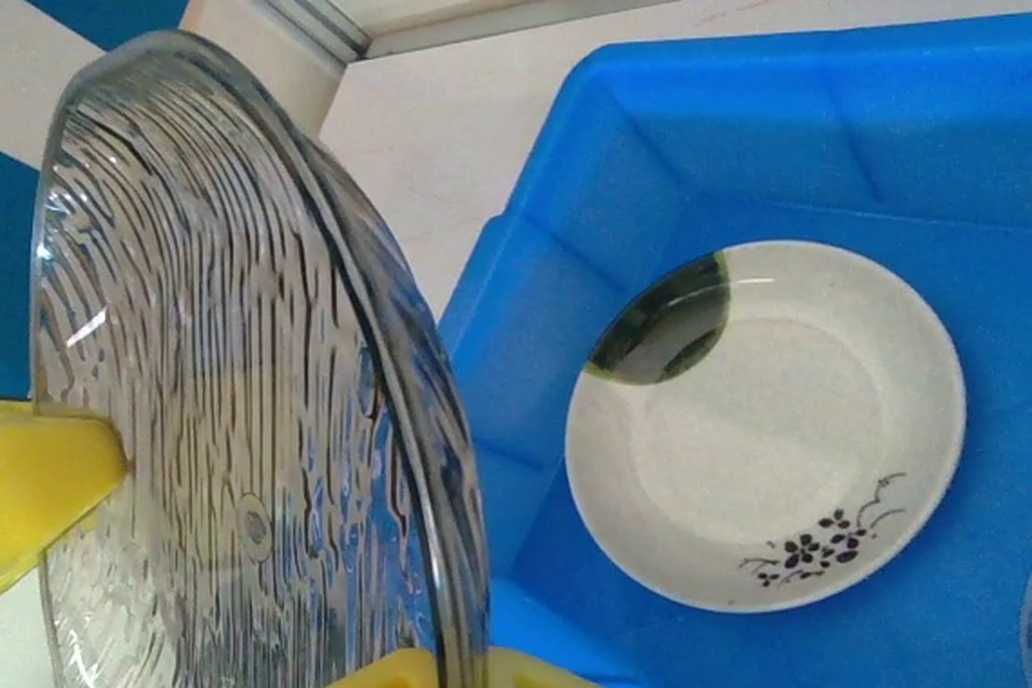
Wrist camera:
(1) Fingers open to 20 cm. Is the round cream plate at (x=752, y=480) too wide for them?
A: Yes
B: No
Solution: B
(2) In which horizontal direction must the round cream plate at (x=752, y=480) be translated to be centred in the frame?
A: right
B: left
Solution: B
